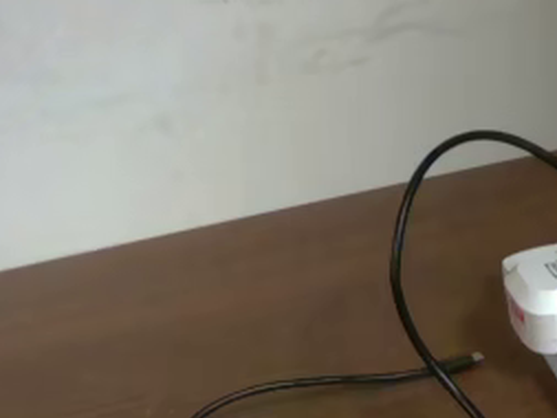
Operator: From the camera, how far is point column 170, row 25? [cm] Tell me briefly.
Robot: Estimated at 57.8 cm.
Operator: Please identify which of point column 148, row 119 and point column 487, row 276 is nearest the camera. Answer in a sentence.
Robot: Point column 487, row 276 is nearer.
Operator: Camera distance of point column 293, row 311? [cm] Tell me briefly.
Robot: Maybe 48.3 cm.
Operator: Looking at this photo, what's the depth of point column 357, row 82? [cm] Tell me briefly.
Robot: About 60.2 cm from the camera.
Operator: How far are point column 293, row 311 and point column 487, row 276 from each other? [cm] Tell me briefly.
Robot: Close to 13.3 cm.
Operator: How far away from the viewer does point column 472, row 49 sit? [cm] Answer in a sentence.
Robot: I'd estimate 59.5 cm.
